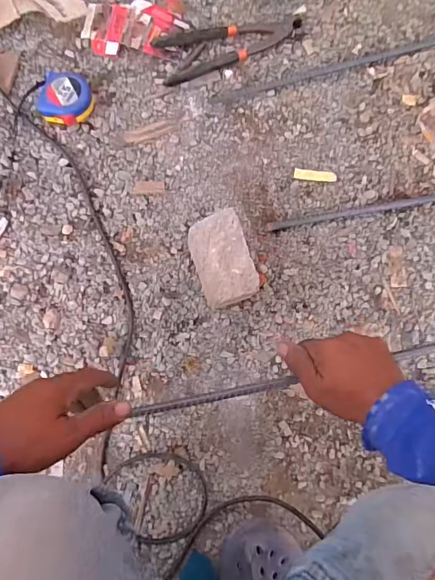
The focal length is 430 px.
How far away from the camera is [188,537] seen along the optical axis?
0.546 metres

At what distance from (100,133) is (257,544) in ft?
1.896

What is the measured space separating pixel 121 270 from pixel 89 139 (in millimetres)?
196

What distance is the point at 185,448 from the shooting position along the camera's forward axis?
55.6cm

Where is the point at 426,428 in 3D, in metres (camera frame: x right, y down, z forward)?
(0.172, 0.114, 0.352)

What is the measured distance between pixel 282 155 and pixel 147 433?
1.412ft

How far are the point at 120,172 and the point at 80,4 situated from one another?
0.245 meters

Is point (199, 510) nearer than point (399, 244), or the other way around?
point (199, 510)

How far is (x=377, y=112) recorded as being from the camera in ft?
2.051

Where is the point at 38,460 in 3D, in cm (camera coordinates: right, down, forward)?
(-14.4, 13.7, 34.3)

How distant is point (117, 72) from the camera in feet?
2.051

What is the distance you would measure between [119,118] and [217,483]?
1.709 ft

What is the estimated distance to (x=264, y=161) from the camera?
2.031 ft

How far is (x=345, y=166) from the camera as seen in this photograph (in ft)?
2.025

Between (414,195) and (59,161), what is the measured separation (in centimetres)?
50.8

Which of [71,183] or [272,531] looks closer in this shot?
[272,531]

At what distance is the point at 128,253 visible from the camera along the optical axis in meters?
0.598

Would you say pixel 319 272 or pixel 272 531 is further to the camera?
pixel 319 272

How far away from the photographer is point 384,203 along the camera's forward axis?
2.004 feet

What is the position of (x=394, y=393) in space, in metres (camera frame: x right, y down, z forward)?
(0.157, 0.092, 0.381)

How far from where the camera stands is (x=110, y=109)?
0.618 meters
